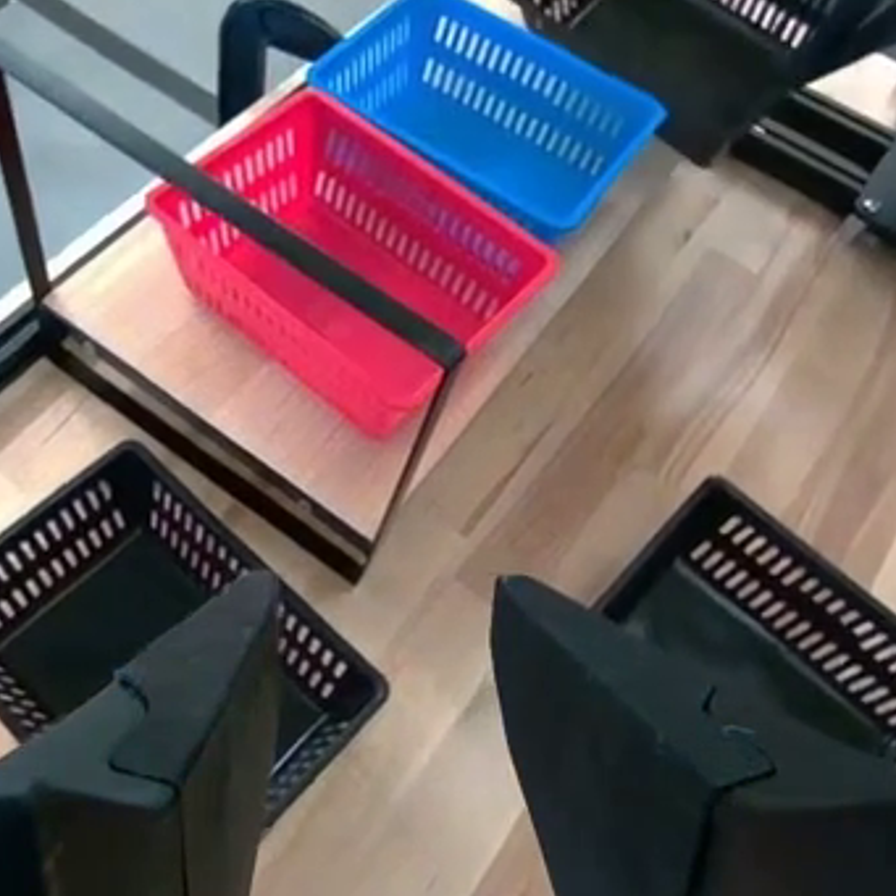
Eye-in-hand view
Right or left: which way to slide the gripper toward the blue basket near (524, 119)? Right
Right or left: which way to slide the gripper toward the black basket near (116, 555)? Left
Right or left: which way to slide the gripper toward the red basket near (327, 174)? Left
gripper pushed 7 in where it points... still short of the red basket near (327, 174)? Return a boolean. True
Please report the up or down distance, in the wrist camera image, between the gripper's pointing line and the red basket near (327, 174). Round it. Up 2 in
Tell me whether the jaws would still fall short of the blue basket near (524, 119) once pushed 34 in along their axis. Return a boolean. False
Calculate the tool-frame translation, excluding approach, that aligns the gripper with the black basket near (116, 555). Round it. Left 4 in, then down 5 in
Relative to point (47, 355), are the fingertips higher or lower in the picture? Lower
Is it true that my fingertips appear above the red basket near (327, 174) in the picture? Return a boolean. False
